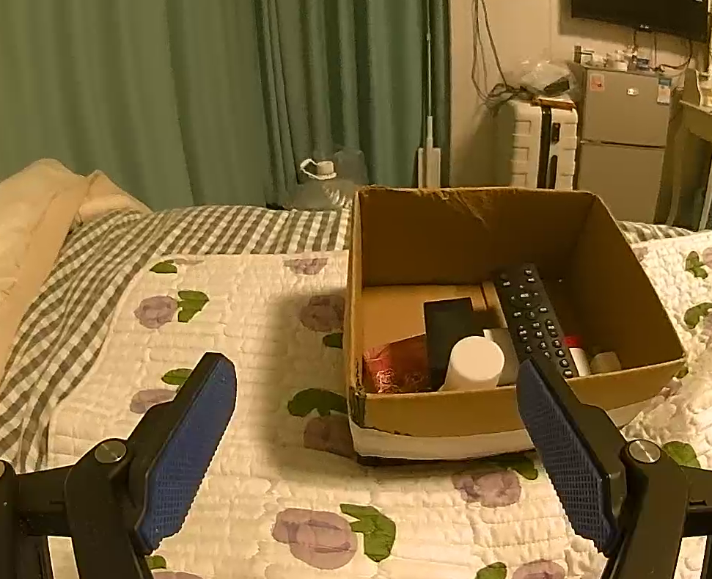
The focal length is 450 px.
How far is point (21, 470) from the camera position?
24.8 centimetres

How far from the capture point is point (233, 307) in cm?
41.0

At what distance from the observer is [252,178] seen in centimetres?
205.5

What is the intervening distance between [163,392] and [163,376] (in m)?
0.016

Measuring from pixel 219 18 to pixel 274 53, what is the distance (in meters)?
0.443

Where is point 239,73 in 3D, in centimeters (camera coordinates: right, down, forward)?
(-53.0, -94.7, 179.6)

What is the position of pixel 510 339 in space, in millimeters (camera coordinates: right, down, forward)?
(119, 40, 335)

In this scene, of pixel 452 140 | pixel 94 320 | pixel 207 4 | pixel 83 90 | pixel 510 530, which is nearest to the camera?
pixel 510 530

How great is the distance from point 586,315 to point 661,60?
1.992 m

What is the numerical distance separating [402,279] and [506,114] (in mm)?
1509

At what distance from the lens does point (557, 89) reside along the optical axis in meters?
1.460

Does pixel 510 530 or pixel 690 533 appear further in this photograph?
pixel 510 530

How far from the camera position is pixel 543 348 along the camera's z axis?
31.5 centimetres

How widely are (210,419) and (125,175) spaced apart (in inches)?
53.60

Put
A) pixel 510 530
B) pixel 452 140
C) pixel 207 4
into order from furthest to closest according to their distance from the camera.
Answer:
pixel 452 140 > pixel 207 4 > pixel 510 530

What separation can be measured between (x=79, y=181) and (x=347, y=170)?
1495mm

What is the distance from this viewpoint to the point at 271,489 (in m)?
0.265

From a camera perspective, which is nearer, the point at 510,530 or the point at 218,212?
the point at 510,530

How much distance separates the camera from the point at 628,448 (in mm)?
73

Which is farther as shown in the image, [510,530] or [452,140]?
[452,140]

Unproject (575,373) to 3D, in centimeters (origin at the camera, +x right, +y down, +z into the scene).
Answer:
(15.8, 6.5, 29.9)

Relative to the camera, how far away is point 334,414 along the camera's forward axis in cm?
33.2

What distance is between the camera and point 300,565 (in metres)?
0.210
